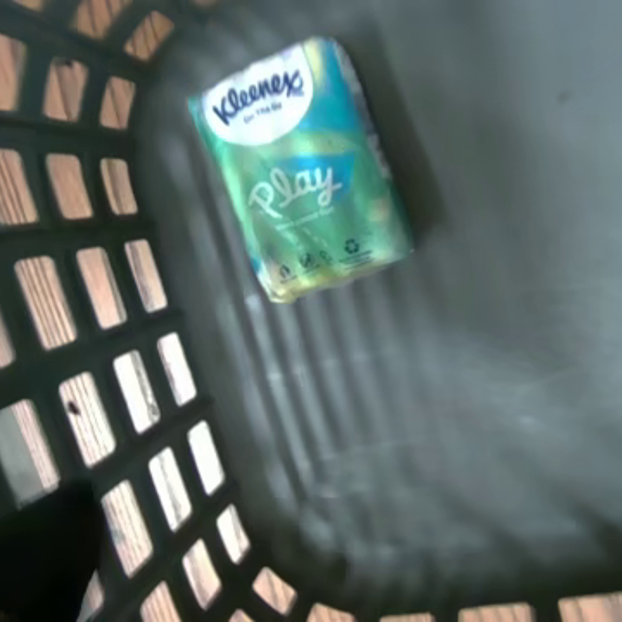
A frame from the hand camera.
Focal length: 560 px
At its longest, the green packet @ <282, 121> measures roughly 0.07m.
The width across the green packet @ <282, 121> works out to 0.05m.
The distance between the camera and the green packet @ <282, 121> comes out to 0.17m.
